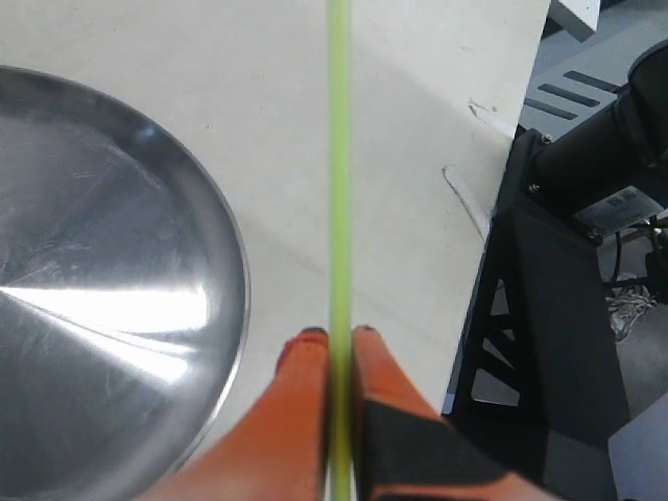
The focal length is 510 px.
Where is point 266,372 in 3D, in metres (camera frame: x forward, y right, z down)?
(0.285, -0.036, 0.080)

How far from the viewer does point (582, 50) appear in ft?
5.042

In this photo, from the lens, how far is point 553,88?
164.9 centimetres

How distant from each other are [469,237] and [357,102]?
141 millimetres

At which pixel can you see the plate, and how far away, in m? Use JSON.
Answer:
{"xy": [115, 252], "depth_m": 0.271}

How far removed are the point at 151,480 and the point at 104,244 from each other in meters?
0.117

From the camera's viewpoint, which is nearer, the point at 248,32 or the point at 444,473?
the point at 444,473

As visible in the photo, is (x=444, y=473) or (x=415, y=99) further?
(x=415, y=99)

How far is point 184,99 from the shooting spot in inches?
13.38

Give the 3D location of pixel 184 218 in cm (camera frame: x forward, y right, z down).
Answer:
(28.8, -8.3, -0.5)

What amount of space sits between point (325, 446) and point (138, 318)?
0.217 metres

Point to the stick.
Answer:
[338,158]

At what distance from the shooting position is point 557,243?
0.439 m

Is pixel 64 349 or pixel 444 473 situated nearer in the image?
pixel 444 473

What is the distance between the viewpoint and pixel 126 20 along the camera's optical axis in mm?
350

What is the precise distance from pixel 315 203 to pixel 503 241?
176mm

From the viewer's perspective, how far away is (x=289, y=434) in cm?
7.3

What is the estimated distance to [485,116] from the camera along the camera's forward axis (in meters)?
0.496

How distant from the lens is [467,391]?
19.89 inches
